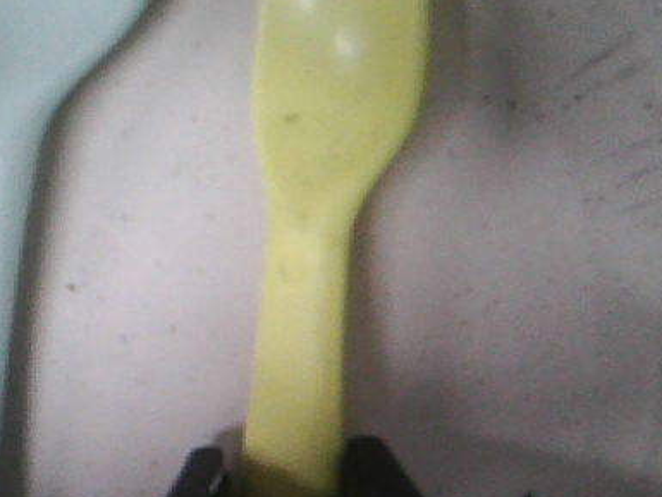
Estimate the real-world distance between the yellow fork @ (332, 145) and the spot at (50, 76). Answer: 1.5 inches
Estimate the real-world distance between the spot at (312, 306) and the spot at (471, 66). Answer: 1.7 inches
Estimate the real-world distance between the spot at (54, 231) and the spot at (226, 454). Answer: 1.6 inches
